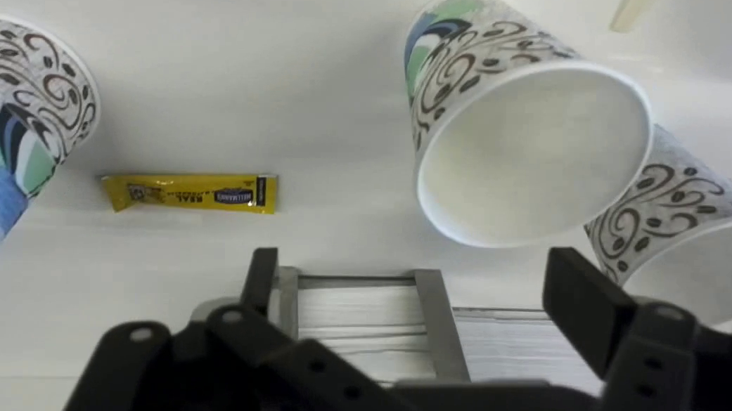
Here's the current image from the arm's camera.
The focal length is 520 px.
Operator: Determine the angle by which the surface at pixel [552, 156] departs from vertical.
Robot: 75°.
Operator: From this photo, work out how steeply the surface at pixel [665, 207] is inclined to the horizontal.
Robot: 84°.
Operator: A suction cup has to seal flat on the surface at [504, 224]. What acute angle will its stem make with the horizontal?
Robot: 23°.
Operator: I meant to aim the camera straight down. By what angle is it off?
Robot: 43°.
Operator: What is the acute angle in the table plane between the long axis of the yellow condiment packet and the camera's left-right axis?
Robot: 7°.
